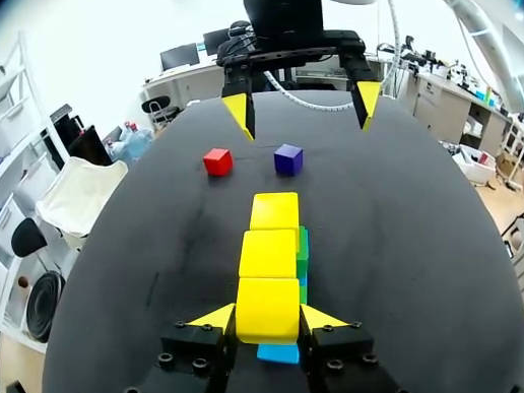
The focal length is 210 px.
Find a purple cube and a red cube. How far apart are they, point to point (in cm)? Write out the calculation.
Purple cube: pixel (287, 155), depth: about 27.7 cm
Red cube: pixel (217, 160), depth: about 29.2 cm
Gap across the image: about 9.9 cm
Depth gap = 29.2 - 27.7 = 1.5 cm
Total distance = sqrt(gap across the image^2 + depth gap^2) = sqrt(9.9^2 + 1.5^2) = 10.0 cm
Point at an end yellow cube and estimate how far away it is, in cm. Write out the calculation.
Location: (275, 211)
Edges: (252, 209), (297, 212)
Size in the image = sqrt((297 - 252)^2 + (212 - 209)^2) = 45 px
Real size: about 3.0 cm
Depth = focal length * real size / size in the image = 210 * 3.0 / 45 = 14.0 cm
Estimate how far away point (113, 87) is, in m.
1.500
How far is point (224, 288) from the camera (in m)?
0.200
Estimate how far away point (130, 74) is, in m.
1.684
